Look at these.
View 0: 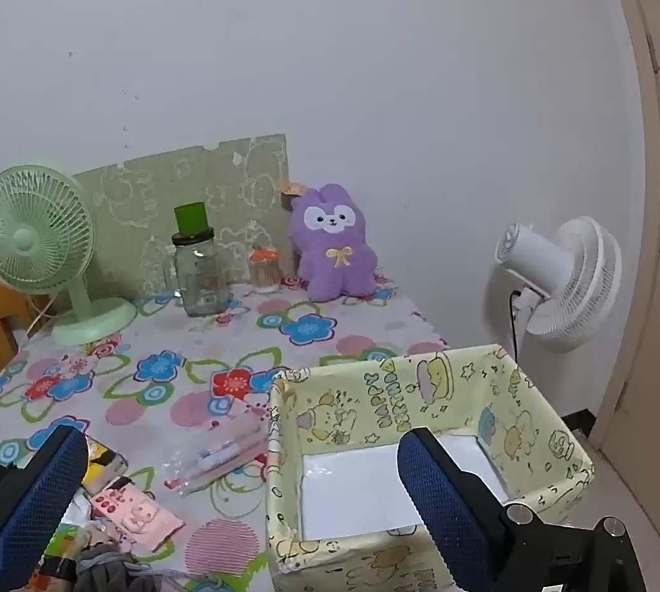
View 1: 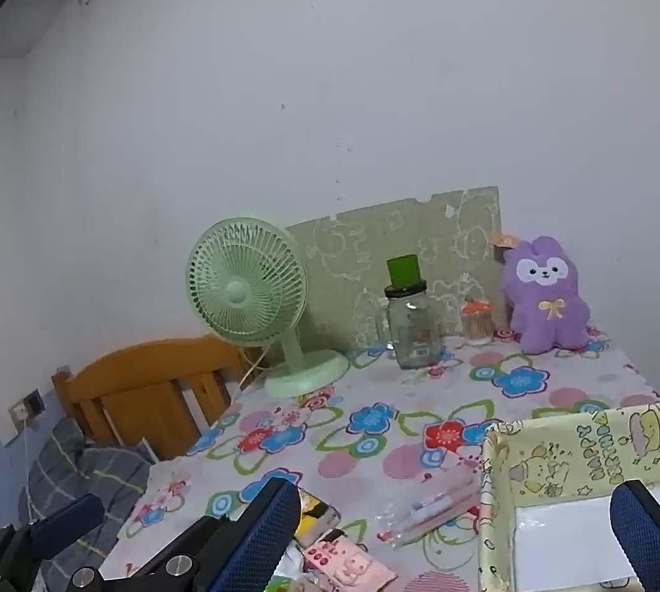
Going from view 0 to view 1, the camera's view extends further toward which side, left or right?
left
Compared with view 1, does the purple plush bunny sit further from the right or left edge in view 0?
right
